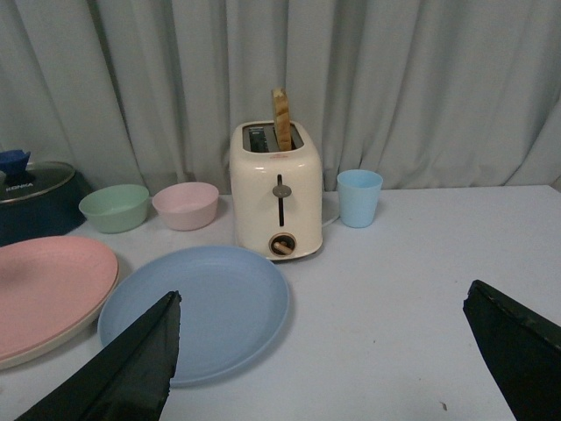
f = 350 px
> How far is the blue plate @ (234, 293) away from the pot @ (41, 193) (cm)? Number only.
36.6
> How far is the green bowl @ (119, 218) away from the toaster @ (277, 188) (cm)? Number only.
31.2
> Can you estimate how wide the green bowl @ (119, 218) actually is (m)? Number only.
0.105
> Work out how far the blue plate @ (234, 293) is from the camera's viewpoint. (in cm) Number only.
47.4
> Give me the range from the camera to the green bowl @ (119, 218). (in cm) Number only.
59.7
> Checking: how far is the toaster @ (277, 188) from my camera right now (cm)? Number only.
45.0
